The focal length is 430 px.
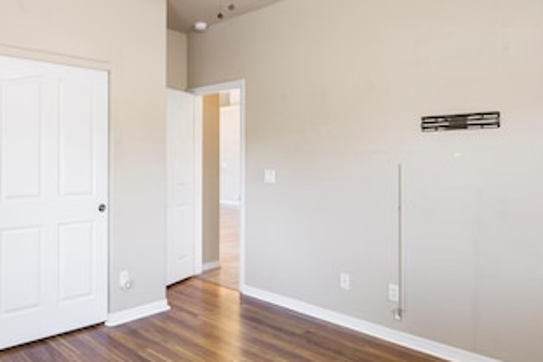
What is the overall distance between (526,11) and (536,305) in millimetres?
1756

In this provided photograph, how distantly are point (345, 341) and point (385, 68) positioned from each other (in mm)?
2068

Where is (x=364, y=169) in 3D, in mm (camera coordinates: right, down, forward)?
(691, -99, 3449)

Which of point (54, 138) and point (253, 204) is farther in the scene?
point (253, 204)

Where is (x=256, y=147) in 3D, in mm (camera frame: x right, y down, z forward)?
(-182, -343, 4173)

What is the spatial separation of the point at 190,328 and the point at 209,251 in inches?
70.7

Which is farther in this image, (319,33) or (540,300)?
(319,33)

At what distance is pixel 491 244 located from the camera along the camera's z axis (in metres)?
2.92

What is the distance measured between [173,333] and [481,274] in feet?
7.21

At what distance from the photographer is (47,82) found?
297cm

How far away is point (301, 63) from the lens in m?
3.79

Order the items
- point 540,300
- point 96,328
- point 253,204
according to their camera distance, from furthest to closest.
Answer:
1. point 253,204
2. point 96,328
3. point 540,300

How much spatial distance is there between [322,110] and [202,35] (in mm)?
1794

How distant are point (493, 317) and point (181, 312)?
2.34 metres

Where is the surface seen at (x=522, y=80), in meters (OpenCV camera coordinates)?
(1.49, -0.62, 2.77)

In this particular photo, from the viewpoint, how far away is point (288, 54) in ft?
12.7

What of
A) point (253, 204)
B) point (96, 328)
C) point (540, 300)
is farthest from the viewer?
point (253, 204)

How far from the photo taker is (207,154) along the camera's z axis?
4.95 meters

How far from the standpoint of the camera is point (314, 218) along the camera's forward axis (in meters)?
3.77

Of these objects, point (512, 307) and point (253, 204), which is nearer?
point (512, 307)

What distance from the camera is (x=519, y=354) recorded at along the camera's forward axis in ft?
9.34

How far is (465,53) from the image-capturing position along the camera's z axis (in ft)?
9.73

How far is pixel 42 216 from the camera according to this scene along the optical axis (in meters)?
2.99
